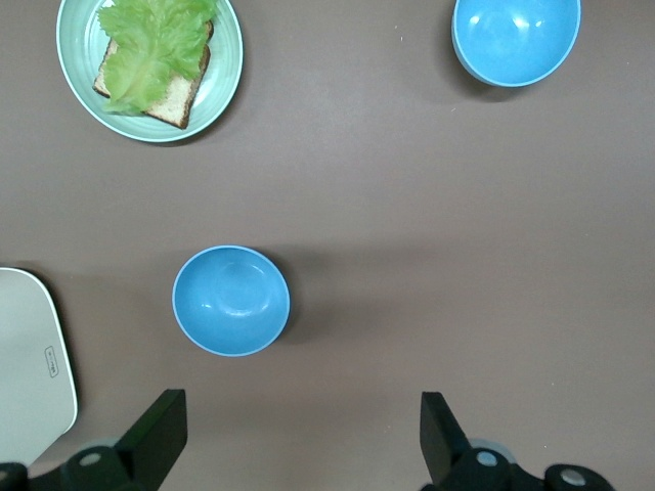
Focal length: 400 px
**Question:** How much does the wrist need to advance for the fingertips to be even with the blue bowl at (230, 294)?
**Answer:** 13.1 in

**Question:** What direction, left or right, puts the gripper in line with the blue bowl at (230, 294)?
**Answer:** left

